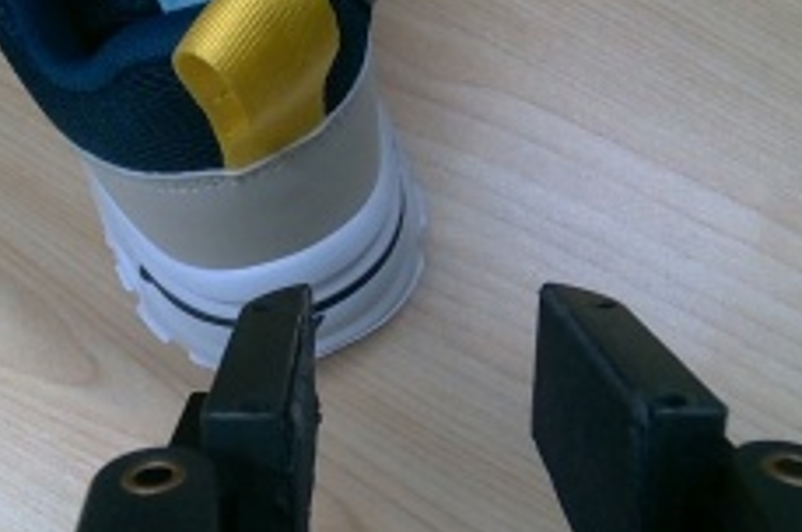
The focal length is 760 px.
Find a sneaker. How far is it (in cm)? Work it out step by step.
Position in the image: (211, 176)
Endpoints: (64, 136), (364, 31)
Size in the image = √((364 - 64)² + (136 - 31)²) = 318 px
Real size ≈ 5.9 cm
Distance from the camera = focal length × real size / size in the image = 760 × 5.9 / 318 = 14.1 cm
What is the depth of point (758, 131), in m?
0.223
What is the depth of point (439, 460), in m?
0.199
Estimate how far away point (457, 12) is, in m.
0.231
